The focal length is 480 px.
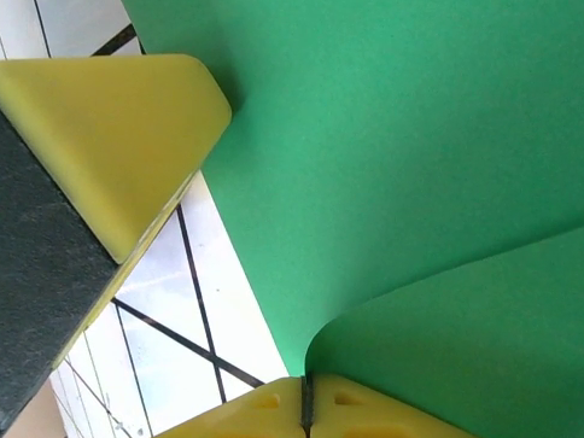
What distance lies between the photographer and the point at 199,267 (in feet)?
0.460

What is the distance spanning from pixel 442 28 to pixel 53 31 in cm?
18.2

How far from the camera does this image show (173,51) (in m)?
0.117

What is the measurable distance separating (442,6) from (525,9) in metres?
0.011

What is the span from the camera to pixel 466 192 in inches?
2.56

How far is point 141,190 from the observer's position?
78 mm

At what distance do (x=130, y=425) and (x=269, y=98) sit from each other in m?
0.253

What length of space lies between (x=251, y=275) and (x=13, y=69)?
6.6cm

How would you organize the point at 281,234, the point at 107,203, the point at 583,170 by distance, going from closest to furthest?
the point at 583,170
the point at 107,203
the point at 281,234

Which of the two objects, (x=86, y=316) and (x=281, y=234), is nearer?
(x=86, y=316)

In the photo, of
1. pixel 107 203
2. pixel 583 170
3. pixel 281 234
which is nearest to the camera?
pixel 583 170

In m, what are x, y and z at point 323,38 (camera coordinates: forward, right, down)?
(0.078, 0.005, -0.029)

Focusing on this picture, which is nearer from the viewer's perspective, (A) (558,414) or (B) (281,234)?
(A) (558,414)

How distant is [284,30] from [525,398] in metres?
0.070

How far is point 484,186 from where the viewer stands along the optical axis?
0.063 meters

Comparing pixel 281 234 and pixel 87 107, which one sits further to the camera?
pixel 281 234

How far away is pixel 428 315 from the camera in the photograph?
72mm

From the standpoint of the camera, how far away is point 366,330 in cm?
8.2

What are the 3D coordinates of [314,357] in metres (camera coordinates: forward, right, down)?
(0.093, 0.004, 0.027)

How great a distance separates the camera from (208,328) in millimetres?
147

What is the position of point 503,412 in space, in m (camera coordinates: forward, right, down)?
(0.066, 0.030, 0.027)

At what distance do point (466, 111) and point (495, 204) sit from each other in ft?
0.042

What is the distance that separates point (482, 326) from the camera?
0.066 m
